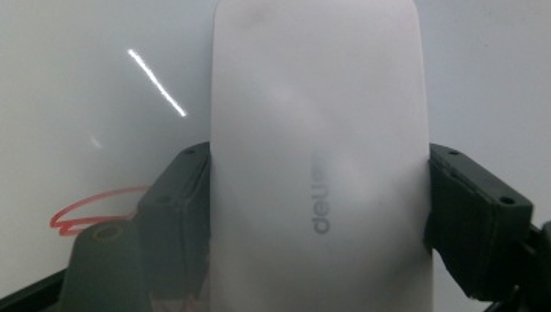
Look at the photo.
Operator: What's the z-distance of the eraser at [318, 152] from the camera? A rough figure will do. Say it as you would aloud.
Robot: Nine centimetres
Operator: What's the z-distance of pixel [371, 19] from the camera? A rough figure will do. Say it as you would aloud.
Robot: Nine centimetres
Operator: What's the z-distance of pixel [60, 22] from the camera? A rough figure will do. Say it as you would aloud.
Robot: Thirteen centimetres
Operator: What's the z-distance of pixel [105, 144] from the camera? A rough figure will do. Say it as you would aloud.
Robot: Thirteen centimetres
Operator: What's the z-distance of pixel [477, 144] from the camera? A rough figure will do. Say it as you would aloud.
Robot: Thirteen centimetres
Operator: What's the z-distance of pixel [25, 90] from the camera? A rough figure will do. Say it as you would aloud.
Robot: Thirteen centimetres
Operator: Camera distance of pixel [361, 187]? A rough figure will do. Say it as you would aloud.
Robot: Nine centimetres
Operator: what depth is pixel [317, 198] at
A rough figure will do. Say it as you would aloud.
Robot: Nine centimetres
